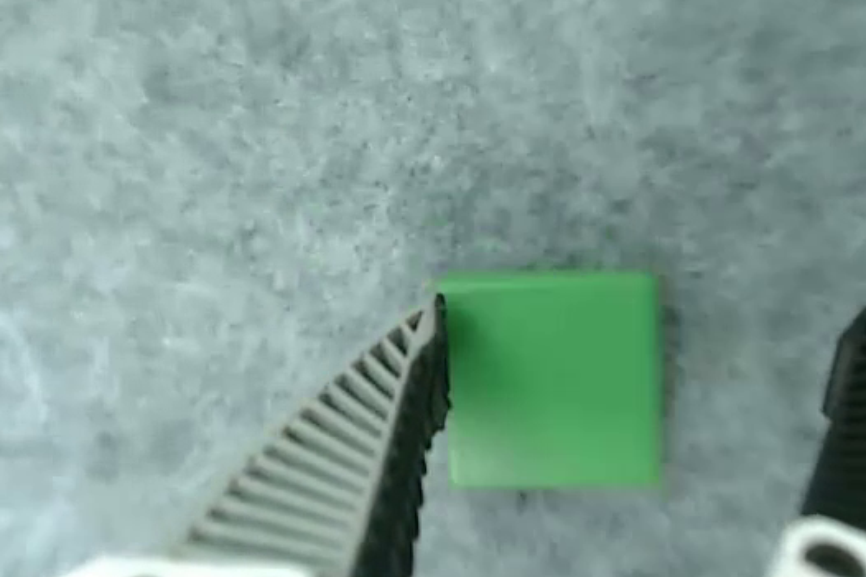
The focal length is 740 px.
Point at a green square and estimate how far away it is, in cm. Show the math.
Pixel: (552, 379)
Opposite edges: (554, 272), (557, 487)
Apparent size = sqrt((557 - 554)^2 + (487 - 272)^2) = 215 px
Real size: about 3.6 cm
Depth = focal length * real size / apparent size = 740 * 3.6 / 215 = 12.4 cm
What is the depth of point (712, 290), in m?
0.129
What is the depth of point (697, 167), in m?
0.126
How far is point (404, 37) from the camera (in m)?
0.125
